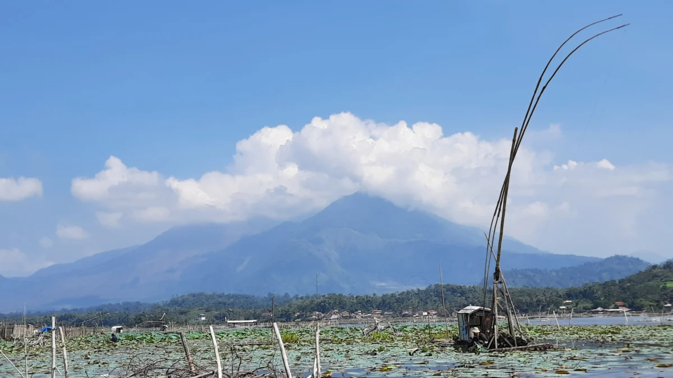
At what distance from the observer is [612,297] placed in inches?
2980

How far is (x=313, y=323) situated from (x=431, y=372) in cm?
4897

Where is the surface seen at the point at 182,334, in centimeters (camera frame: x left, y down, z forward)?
(258, 245, 1072)

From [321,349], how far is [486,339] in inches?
310

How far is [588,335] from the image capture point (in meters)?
27.8

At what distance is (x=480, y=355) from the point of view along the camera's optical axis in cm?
1689

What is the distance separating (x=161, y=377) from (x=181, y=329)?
4050 centimetres

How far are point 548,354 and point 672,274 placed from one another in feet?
216

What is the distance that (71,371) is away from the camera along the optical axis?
1758cm

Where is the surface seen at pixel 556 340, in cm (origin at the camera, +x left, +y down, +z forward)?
(-858, 594, 2497)

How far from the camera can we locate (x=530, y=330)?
33656mm

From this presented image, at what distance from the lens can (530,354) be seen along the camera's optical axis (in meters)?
16.5

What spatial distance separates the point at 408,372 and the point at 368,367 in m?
1.92

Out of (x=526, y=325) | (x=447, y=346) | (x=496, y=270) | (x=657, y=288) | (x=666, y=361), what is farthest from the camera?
(x=657, y=288)

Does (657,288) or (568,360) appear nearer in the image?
(568,360)

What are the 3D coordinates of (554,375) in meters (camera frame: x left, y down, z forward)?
(-4.13, 3.54, 12.12)

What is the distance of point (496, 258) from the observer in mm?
17406

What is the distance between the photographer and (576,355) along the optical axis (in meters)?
16.5

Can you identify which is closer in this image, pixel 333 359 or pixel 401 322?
pixel 333 359

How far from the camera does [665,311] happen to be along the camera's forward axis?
6469 centimetres

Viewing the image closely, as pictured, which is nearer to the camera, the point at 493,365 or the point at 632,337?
the point at 493,365

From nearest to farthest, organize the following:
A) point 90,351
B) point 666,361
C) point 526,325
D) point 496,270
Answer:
1. point 666,361
2. point 496,270
3. point 90,351
4. point 526,325

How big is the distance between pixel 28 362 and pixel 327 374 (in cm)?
1250
